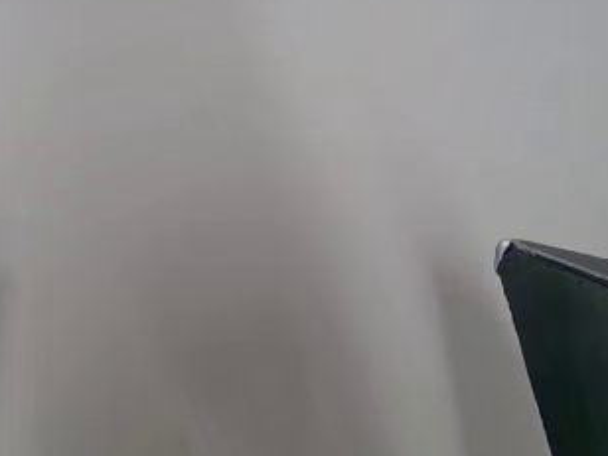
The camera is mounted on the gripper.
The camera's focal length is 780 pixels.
Give the 3D distance separating the surface at column 66, row 423 and the surface at column 350, row 279. Answer in centimetres. Answer in a sentence.

They're about 4.8 centimeters apart.

depth of the surface at column 306, row 342
Answer in centimetres. Answer in a sentence.

It's about 11.9 centimeters away.

Does the surface at column 16, row 356 sit beyond the 5 centimeters mark from the camera? Yes or no?

yes

If I'm looking through this camera, how far away is the surface at column 372, row 125, in centimetres? Tell me briefly.

Roughly 13.8 centimeters.

